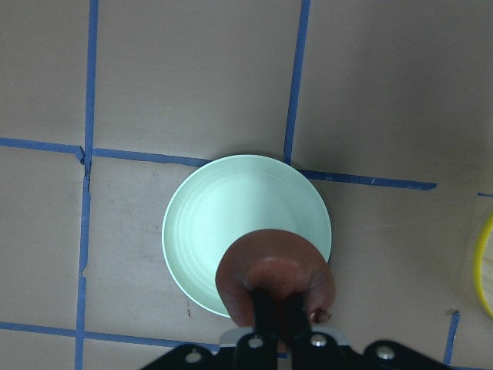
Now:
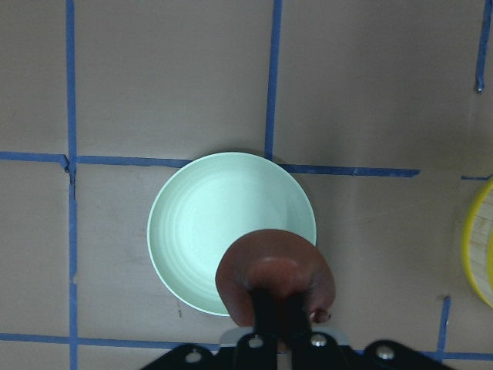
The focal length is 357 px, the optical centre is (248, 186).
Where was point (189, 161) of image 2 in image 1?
[207, 161]
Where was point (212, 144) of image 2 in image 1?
[231, 145]
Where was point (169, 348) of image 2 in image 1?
[172, 347]
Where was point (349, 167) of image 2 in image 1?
[367, 176]
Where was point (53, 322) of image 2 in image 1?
[60, 314]
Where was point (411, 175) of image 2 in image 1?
[428, 188]
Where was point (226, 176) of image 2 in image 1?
[243, 178]
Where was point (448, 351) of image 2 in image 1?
[454, 366]
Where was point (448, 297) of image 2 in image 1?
[457, 311]
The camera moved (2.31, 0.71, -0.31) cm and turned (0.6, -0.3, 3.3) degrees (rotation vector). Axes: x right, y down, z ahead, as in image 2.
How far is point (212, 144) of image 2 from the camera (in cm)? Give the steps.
In image 1: (231, 145)
Lens distortion: small
Without the rotation = (231, 145) rotated by (-0.6, 0.3, -3.3) degrees = (231, 150)
Disparity in x = 231 - 212 = 19 px
Pixels from centre = 231 - 248 = -17 px
Depth = (focal length × move right - pixels from centre × move ahead) / disparity = (357 × 2.31 - (-17) × (-0.31)) / 19 = (824.67 - 5.27) / 19 = 819.4 / 19 = 43.1 cm
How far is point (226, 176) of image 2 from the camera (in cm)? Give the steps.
In image 1: (243, 178)
Lens distortion: small
Without the rotation = (243, 178) rotated by (-0.6, 0.3, -3.3) degrees = (245, 182)
Disparity in x = 245 - 226 = 19 px
Pixels from centre = 245 - 248 = -3 px
Depth = (focal length × move right - pixels from centre × move ahead) / disparity = (357 × 2.31 - (-3) × (-0.31)) / 19 = (824.67 - 0.93) / 19 = 823.74 / 19 = 43.4 cm
